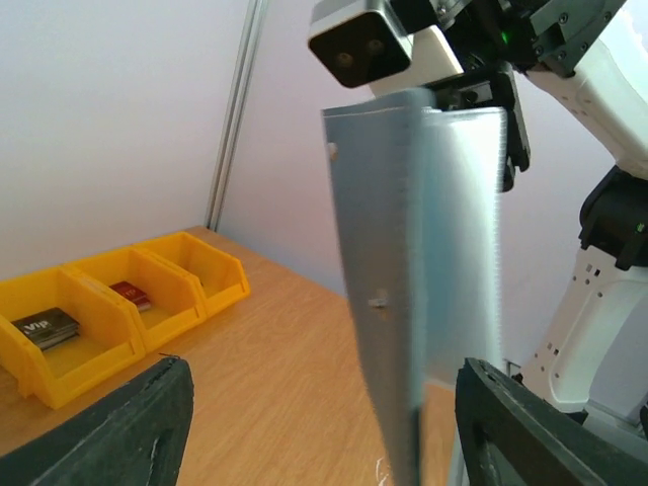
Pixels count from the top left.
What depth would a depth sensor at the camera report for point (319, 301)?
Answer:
834 mm
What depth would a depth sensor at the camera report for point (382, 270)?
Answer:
138 mm
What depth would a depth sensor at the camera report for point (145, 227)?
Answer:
845 mm
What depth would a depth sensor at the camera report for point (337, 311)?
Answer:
817 mm
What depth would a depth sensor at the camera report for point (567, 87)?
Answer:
304 mm
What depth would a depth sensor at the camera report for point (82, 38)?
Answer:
573 mm
